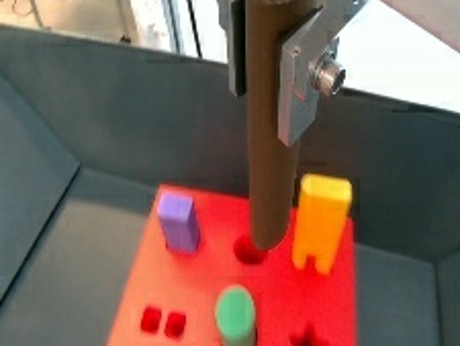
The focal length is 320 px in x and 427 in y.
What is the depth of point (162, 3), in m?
0.37
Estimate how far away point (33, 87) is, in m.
0.41
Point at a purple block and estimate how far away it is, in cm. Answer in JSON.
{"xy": [176, 213], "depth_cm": 30.8}
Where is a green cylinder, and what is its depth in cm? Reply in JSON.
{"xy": [236, 314], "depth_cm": 26.1}
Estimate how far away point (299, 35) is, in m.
0.12
